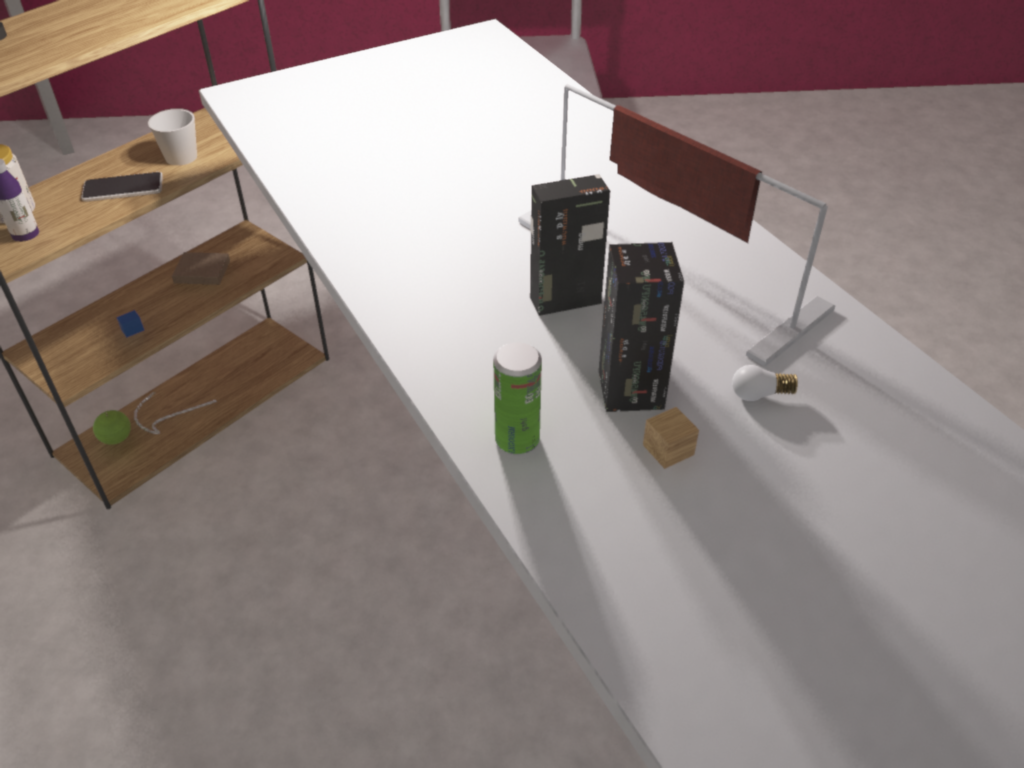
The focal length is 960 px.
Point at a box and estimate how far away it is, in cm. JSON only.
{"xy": [639, 325], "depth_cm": 106.9}
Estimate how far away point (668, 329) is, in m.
1.076
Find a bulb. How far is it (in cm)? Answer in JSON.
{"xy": [762, 383], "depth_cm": 114.9}
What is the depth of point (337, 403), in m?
2.391
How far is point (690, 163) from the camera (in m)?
1.238
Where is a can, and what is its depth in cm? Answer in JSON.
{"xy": [517, 397], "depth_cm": 104.5}
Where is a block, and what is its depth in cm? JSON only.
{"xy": [670, 437], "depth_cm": 107.6}
